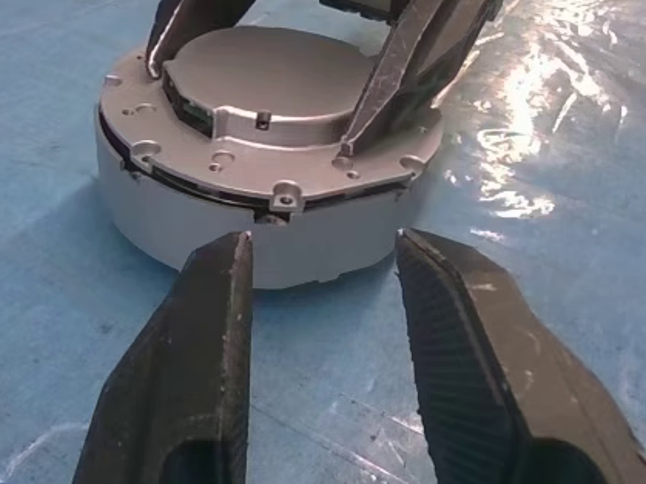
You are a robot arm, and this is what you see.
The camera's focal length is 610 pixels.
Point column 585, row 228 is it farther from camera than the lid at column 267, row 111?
Yes

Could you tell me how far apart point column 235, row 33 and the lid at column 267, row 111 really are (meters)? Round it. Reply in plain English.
The 3D distance between point column 235, row 33 and the lid at column 267, row 111 comes to 0.05 m.

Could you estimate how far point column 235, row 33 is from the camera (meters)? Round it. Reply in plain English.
Along the camera's viewing axis, point column 235, row 33 is 0.18 m out.

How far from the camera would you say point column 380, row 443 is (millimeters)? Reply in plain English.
The camera sees point column 380, row 443 at a depth of 139 mm.

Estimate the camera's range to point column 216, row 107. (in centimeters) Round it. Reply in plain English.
The distance between the lens and point column 216, row 107 is 14 cm.

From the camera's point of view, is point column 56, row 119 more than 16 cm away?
Yes

